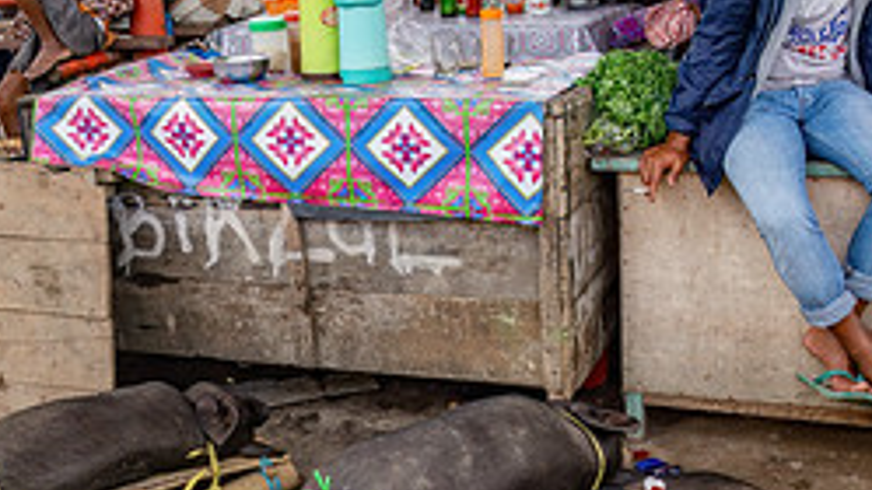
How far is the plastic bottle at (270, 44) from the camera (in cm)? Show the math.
Edges: (271, 16), (271, 72)
Physical size ≈ 21.3 cm
Size in the image = 72 - 16 = 56 px
Focal length ≈ 1190 px
Depth = focal length * physical size / size in the image = 1190 * 21.3 / 56 = 452.6 cm
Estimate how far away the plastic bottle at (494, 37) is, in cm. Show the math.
Edges: (492, 4), (493, 79)
Physical size ≈ 26.4 cm
Size in the image = sqrt((493 - 492)^2 + (79 - 4)^2) = 75 px
Depth = focal length * physical size / size in the image = 1190 * 26.4 / 75 = 418.9 cm
